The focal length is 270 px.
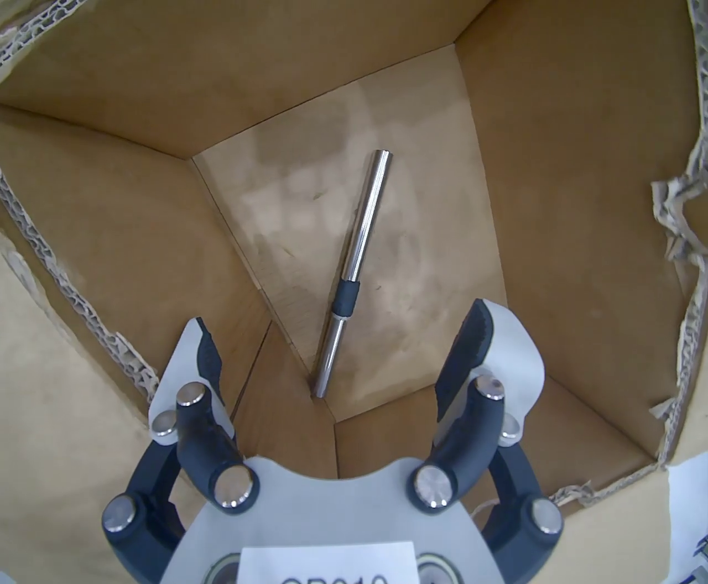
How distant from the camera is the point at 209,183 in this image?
0.232 metres

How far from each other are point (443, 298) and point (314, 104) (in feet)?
0.708

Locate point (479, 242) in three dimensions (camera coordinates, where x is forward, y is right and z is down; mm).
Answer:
(260, 133, -48)

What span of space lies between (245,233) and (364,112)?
0.489 ft

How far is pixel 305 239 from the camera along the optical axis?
252mm

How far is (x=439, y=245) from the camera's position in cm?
26.0

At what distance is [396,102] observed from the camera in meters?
0.218

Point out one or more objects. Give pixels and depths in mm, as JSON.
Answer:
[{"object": "silver metal rod", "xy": [360, 242], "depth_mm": 243}]

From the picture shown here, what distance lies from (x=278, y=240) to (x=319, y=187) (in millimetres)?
62

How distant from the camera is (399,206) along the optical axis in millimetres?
246

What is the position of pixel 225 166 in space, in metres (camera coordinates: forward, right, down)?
(0.228, -0.103, -0.108)

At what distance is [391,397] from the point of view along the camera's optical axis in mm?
312

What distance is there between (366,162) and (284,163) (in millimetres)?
73

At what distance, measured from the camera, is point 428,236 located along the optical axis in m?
0.256

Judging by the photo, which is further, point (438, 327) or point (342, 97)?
point (438, 327)

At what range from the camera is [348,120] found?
0.727ft
